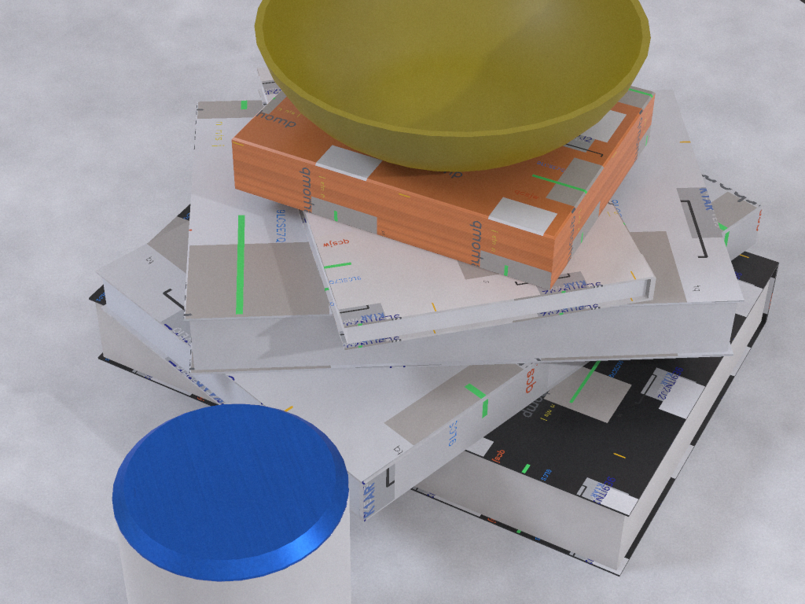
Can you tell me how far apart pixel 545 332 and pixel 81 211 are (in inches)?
10.83

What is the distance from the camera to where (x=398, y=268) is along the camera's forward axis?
600mm

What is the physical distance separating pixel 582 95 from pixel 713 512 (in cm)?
17.3

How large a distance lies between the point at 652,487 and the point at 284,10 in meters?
0.23

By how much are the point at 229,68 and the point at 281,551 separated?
0.45 m

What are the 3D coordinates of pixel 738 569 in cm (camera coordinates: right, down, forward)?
(12.9, 10.3, 61.7)

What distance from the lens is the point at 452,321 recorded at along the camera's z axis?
1.936ft

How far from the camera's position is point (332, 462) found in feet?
1.66

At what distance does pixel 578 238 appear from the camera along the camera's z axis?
0.61m

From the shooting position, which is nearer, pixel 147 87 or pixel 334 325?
pixel 334 325

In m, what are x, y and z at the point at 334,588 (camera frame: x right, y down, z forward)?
(-0.022, 0.091, 0.509)

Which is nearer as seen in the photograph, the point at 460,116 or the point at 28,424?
the point at 460,116

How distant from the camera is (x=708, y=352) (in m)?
0.62

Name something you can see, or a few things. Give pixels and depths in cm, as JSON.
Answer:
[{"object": "bowl", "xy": [453, 73], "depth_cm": 64.7}]

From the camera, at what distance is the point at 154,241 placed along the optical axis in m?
0.68

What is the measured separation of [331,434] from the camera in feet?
1.94

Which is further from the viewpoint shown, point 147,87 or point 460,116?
point 147,87

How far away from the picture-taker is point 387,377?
2.015 feet
